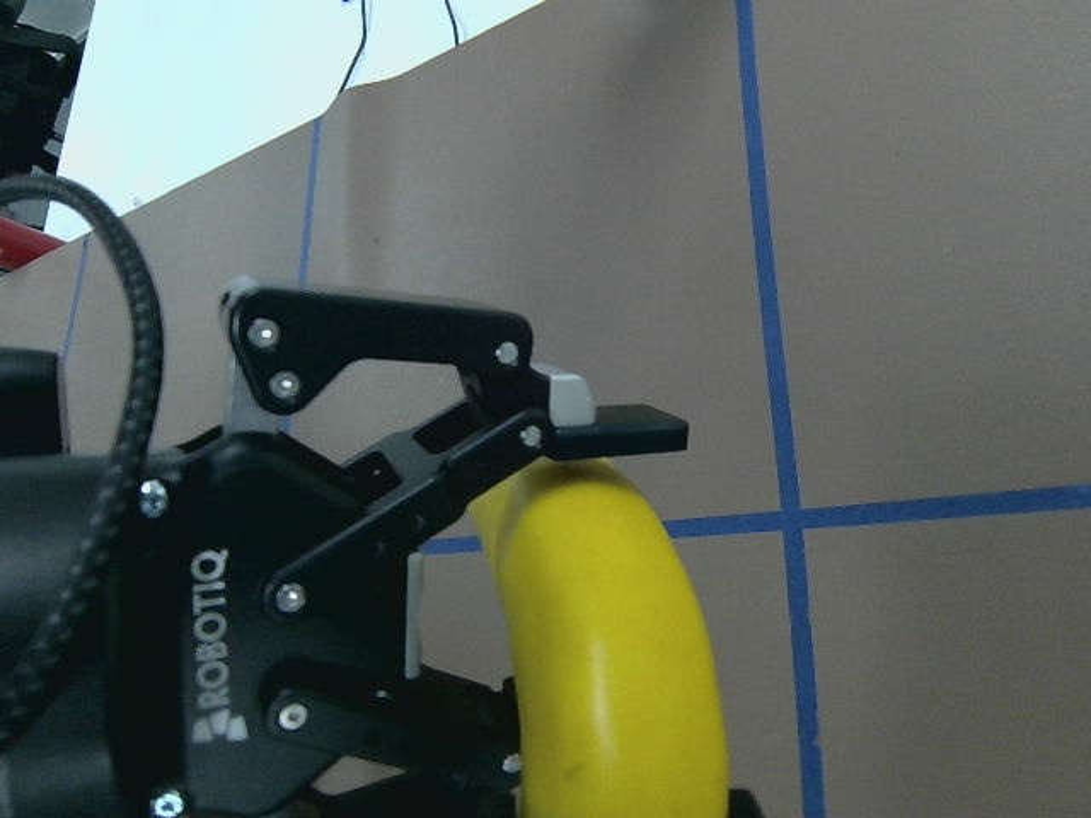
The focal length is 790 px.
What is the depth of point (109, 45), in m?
1.296
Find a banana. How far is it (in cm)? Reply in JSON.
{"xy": [611, 651], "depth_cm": 13.6}
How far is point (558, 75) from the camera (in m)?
0.562
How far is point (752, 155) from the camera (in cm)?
45.9
